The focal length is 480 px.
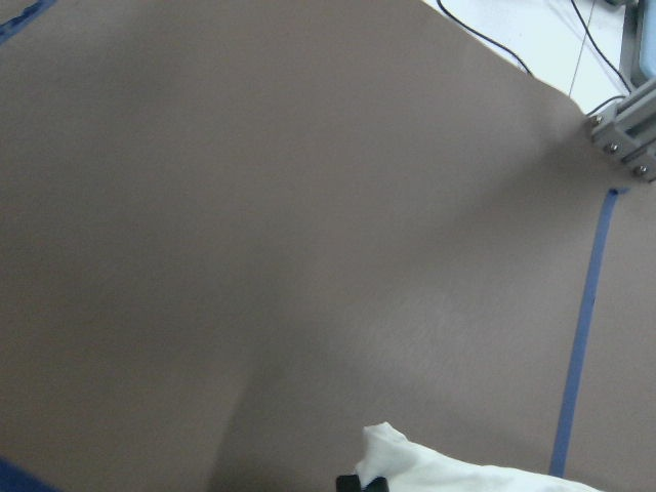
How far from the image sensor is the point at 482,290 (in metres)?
0.307

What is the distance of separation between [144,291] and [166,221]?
1.56 inches

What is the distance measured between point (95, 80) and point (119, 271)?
0.376 feet

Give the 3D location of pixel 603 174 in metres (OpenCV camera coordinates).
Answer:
(0.225, -0.061, 0.390)

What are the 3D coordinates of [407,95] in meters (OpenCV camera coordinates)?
(0.058, -0.112, 0.348)

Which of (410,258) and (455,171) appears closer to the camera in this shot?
(410,258)

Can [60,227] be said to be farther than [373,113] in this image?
No

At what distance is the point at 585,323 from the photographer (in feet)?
1.070

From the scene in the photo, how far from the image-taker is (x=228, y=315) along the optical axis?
0.808 ft

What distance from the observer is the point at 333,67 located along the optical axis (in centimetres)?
33.4

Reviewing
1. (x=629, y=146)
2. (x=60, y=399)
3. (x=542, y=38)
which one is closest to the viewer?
(x=60, y=399)

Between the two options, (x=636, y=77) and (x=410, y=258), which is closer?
(x=410, y=258)

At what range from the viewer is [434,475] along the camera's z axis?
0.193 m

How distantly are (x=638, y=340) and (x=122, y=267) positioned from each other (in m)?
0.343

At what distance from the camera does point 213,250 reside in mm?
256

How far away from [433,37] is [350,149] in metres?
0.141

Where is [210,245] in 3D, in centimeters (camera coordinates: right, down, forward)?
(-6.3, -0.2, 25.7)

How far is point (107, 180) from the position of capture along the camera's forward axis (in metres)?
0.250

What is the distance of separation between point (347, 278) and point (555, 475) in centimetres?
16.6

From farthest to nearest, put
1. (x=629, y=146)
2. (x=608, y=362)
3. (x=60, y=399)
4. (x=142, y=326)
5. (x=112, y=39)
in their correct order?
1. (x=629, y=146)
2. (x=608, y=362)
3. (x=112, y=39)
4. (x=142, y=326)
5. (x=60, y=399)

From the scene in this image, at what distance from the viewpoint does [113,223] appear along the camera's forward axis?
244 millimetres

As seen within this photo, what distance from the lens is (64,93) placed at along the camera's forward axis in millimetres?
260

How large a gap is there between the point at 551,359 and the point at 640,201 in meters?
0.182
